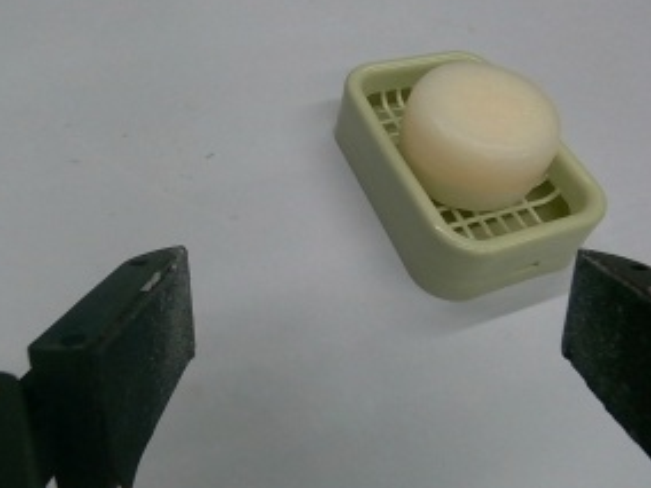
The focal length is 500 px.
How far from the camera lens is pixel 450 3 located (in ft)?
1.165

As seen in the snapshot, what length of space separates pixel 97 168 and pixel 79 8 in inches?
5.34

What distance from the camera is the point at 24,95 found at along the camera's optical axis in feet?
0.838

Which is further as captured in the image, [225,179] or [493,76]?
[225,179]

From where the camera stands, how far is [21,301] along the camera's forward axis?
7.55 inches

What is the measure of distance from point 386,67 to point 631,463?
200mm

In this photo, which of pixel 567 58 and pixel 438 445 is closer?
pixel 438 445

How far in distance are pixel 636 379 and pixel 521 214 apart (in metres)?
0.156

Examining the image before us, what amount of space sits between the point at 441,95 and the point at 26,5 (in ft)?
0.846

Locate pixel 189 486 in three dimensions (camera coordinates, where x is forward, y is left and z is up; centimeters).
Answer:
(16.0, 4.4, -7.9)

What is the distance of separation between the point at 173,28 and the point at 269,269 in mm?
181

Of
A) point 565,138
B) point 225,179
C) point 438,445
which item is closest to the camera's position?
point 438,445

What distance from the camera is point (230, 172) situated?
24.0 centimetres

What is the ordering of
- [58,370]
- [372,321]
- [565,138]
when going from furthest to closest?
[565,138] > [372,321] > [58,370]

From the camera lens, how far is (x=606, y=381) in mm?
85

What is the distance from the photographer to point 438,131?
199 millimetres

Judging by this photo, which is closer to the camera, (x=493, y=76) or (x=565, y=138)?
(x=493, y=76)

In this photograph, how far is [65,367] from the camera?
0.064m

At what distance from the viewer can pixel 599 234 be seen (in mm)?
241

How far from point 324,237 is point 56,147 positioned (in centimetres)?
13.5

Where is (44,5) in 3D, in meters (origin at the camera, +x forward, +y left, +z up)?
(0.301, 0.169, 0.144)

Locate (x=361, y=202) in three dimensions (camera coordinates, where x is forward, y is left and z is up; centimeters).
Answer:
(23.7, -1.7, 2.0)

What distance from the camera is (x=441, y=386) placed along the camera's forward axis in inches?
7.42
